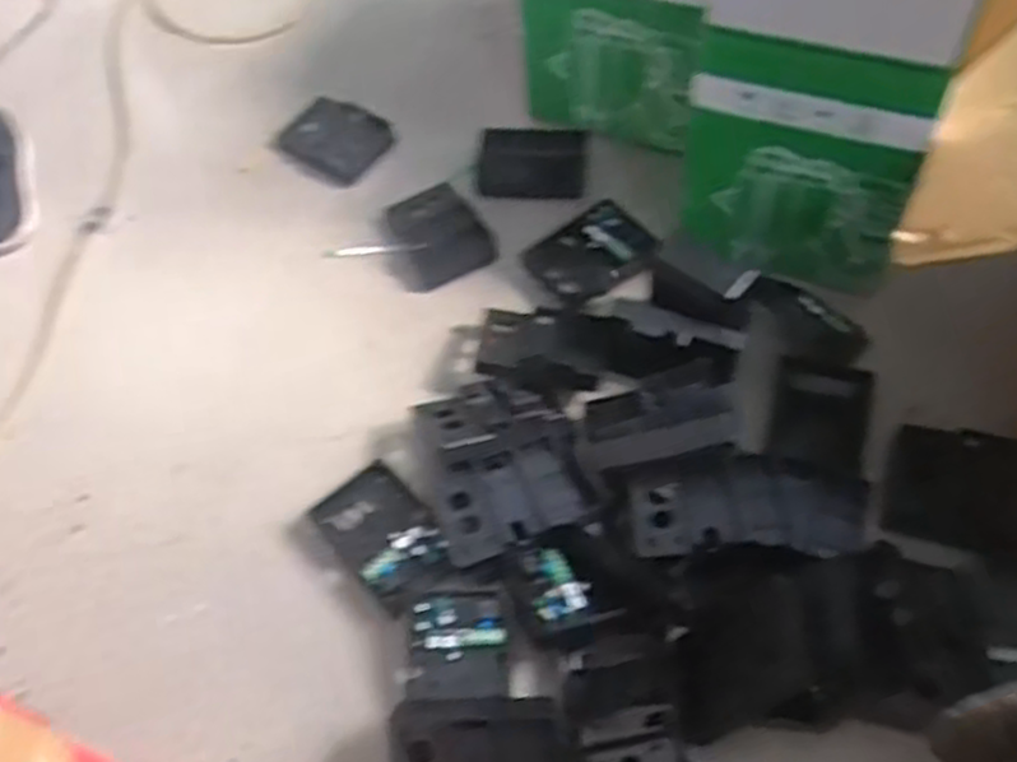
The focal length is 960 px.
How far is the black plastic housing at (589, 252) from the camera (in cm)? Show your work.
Endpoints: (544, 288), (641, 224)
Physical size ≈ 12.1 cm
Size in the image = √((641 − 544)² + (288 − 224)²) = 116 px
Distance = focal length × physical size ÷ size in the image = 960 × 12.1 ÷ 116 = 100.1 cm
